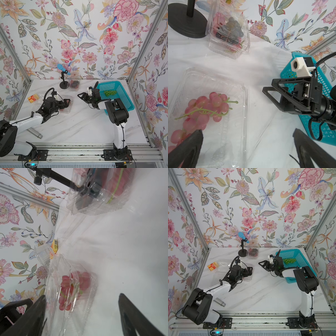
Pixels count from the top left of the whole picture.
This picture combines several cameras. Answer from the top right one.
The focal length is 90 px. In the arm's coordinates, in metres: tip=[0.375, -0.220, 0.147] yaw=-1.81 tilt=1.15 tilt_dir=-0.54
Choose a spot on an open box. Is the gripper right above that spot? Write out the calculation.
Open box: at (245, 101)
Going straight down, the gripper lands at: (211, 142)
Offset right in the image ≈ 0.075 m
Offset up in the image ≈ 0.097 m
Image right, in the arm's axes = (cos(yaw), sin(yaw)) = (cos(-1.81), sin(-1.81)) = (-0.237, -0.972)
Image up, in the arm's axes = (-sin(yaw), cos(yaw)) = (0.972, -0.237)
Move = offset right × image right + offset up × image up = 0.075 × (-0.237, -0.972) + 0.097 × (0.972, -0.237) = (0.077, -0.096) m
Target = tip + move = (0.375, -0.220) + (0.077, -0.096) = (0.452, -0.316) m
Distance to move = √(0.077² + (-0.096)²) = 0.123 m
Lined up (within 0.02 m)? 0.123 ≥ 0.02, so no
